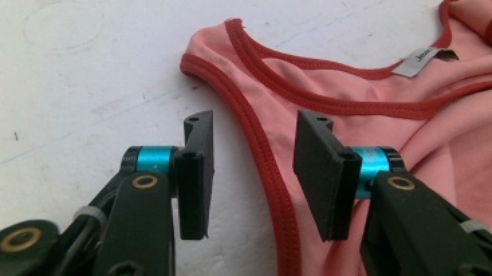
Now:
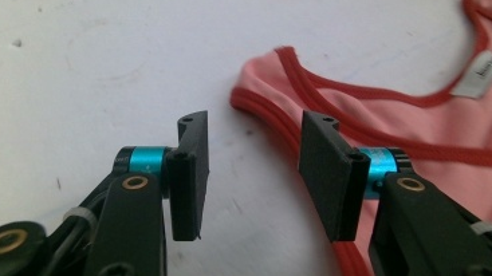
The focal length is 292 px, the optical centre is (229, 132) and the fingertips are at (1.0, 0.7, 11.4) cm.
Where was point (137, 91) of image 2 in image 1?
[91, 58]
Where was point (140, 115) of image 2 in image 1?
[94, 78]
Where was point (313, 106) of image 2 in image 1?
[255, 72]
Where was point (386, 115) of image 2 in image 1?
[324, 81]
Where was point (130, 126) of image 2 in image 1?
[85, 87]
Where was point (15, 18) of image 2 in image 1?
out of view
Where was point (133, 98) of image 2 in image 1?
[87, 63]
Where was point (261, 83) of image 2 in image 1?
[207, 50]
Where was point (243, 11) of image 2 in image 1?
out of view
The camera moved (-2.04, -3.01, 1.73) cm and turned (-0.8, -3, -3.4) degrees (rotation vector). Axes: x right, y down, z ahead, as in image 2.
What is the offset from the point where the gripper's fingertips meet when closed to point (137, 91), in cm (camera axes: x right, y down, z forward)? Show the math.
Same point in image 1: (91, 58)
Lens distortion: small
Corrected for the turn = (91, 58) rotated by (0.8, 3, 3.4) degrees = (113, 48)
Parallax in y = 48 - 91 = -43 px
Pixels from centre = 48 - 132 = -84 px
Depth = (focal length * move down - pixels from centre * move ahead) / parallax = (292 * (-3.01) - (-84) * 1.73) / (-43) = (-878.92 - (-145.32)) / (-43) = -733.6 / (-43) = 17.1 cm
Right of the camera = (x - centre x) * depth / focal length = (137 - 229) * 17.1 / 292 = -5.4 cm
Down from the camera = (y - centre y) * depth / focal length = (91 - 132) * 17.1 / 292 = -2.4 cm
From the fingertips = (right, down, depth) - fingertips = (-5.4, -2.4, 17.1) - (1.0, 0.7, 11.4) = (-6.4, -3.1, 5.7) cm
Would the fingertips close on that exact spot? no
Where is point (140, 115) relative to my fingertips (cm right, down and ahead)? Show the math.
Same point in image 1: (94, 78)
Lens distortion: small
Corrected for the turn = (94, 78) rotated by (0.8, 3, 3.4) degrees = (115, 68)
Parallax in y = 68 - 115 = -47 px
Pixels from centre = 68 - 132 = -64 px
Depth = (focal length * move down - pixels from centre * move ahead) / parallax = (292 * (-3.01) - (-64) * 1.73) / (-47) = (-878.92 - (-110.72)) / (-47) = -768.2 / (-47) = 16.3 cm
Right of the camera = (x - centre x) * depth / focal length = (140 - 229) * 16.3 / 292 = -5.0 cm
Down from the camera = (y - centre y) * depth / focal length = (115 - 132) * 16.3 / 292 = -0.9 cm
From the fingertips = (right, down, depth) - fingertips = (-5.0, -0.9, 16.3) - (1.0, 0.7, 11.4) = (-6.0, -1.6, 4.9) cm
Would the fingertips close on that exact spot? no
